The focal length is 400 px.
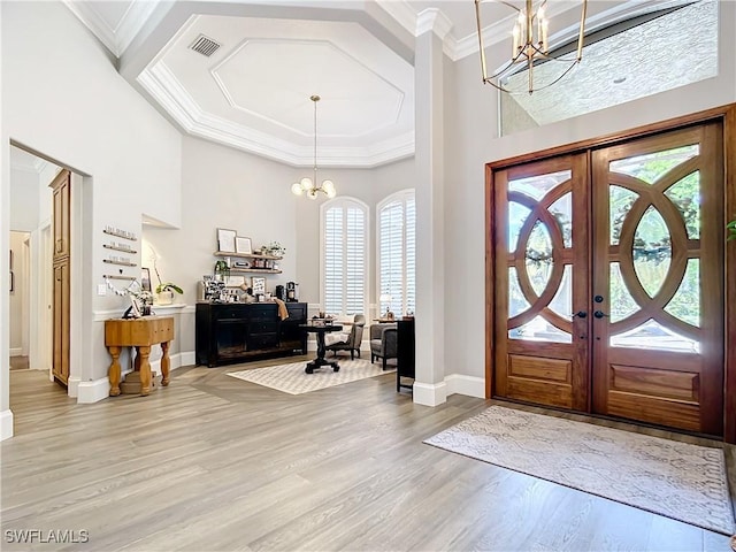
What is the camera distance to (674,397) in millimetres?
3303

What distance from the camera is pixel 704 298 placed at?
3.21 m

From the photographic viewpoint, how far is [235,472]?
2586 millimetres

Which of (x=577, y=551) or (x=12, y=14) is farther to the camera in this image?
(x=12, y=14)

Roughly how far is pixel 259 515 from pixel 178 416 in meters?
2.07

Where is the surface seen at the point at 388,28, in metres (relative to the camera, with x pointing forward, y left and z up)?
(3.95, -0.20, 2.45)

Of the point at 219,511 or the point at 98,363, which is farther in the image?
the point at 98,363

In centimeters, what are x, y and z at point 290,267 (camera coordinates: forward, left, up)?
(812, 158, 18)

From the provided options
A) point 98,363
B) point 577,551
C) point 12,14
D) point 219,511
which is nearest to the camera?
point 577,551

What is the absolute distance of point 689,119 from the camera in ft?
10.6

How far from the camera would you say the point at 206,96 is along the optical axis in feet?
19.4

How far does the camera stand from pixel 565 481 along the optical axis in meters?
2.44

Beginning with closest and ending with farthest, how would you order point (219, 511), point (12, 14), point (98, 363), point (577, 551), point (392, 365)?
1. point (577, 551)
2. point (219, 511)
3. point (12, 14)
4. point (98, 363)
5. point (392, 365)

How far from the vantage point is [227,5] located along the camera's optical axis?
3.65 metres

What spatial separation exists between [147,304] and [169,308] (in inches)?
40.7

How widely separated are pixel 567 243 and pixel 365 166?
16.5 feet

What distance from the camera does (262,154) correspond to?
757 cm

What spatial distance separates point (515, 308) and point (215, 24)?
14.5 ft

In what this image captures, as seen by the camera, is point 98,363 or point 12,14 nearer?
point 12,14

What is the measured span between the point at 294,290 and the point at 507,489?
6.13 metres

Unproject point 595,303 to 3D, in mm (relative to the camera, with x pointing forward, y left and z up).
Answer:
(3717, -2113, -251)

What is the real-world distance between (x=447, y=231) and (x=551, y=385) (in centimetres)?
191

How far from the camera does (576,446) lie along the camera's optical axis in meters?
2.97
